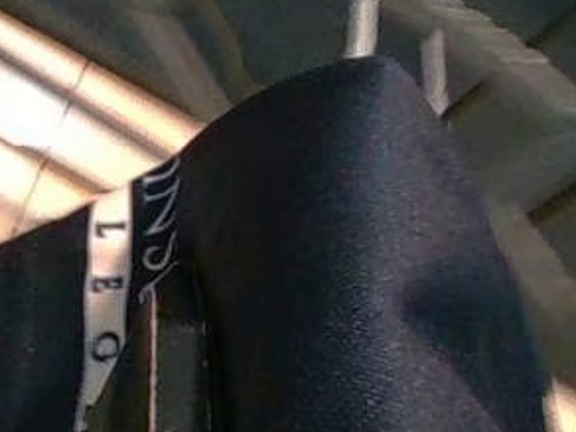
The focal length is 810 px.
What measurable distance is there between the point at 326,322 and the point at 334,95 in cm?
4.2

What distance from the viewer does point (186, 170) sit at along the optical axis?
132 millimetres

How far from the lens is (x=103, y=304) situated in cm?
13.2

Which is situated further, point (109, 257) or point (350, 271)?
point (109, 257)

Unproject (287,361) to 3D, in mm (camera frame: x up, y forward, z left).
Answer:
(-15, 83, 0)

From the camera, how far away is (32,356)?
0.133m

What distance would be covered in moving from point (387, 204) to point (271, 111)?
3.1 cm

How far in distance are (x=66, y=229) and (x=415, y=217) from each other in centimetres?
7.4

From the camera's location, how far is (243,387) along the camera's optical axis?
0.085m

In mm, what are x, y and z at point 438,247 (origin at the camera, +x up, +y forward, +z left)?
(-4, 96, -17)

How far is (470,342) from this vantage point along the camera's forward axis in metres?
0.089

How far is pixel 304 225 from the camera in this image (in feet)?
0.313

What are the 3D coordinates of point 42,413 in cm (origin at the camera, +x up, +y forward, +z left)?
(-3.2, 12.7, 4.0)

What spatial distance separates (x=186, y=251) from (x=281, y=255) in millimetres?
28

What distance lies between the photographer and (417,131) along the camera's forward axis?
115mm

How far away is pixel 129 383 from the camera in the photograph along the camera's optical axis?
0.086 m

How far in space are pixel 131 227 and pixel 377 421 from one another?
7.5 centimetres

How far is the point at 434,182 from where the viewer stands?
0.355 feet
